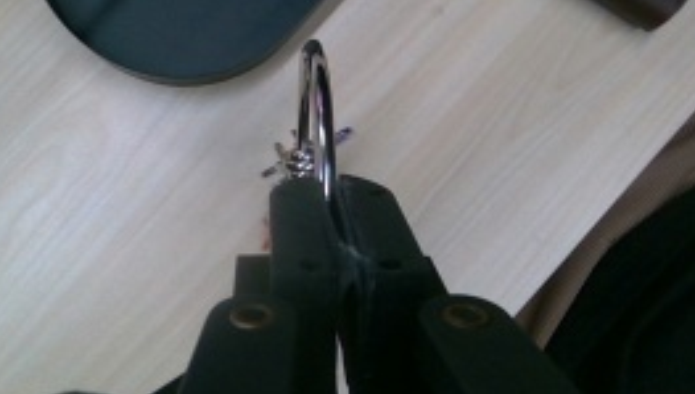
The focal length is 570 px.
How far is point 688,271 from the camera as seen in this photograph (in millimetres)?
394

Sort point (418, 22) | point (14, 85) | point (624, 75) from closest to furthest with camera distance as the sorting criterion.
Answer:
point (14, 85), point (418, 22), point (624, 75)

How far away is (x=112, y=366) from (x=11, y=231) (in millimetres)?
91

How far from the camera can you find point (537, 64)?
0.34 metres

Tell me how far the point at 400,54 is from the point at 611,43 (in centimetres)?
12.5

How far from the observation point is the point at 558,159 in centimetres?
34.6

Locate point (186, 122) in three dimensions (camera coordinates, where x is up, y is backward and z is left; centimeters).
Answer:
(4.0, -30.3, 8.8)

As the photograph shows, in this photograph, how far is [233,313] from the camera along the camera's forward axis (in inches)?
2.80

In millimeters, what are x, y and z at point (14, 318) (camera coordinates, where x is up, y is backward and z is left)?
(-66, -288, 179)

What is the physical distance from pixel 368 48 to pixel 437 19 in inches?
1.69

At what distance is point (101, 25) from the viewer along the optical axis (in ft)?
0.95

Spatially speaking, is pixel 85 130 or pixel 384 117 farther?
pixel 384 117

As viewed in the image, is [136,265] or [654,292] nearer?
[136,265]

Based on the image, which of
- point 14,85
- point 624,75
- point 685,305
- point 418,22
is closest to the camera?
point 14,85

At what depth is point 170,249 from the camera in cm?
30.3

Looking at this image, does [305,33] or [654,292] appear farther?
[654,292]

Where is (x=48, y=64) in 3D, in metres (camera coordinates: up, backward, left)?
(0.071, -0.287, 0.160)

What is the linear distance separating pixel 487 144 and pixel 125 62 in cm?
20.7

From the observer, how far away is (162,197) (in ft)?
0.99

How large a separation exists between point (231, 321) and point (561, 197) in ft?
1.01

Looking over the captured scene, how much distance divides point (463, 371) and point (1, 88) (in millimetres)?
303

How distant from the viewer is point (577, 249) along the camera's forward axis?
1.312 ft

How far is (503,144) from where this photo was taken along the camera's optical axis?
1.113ft
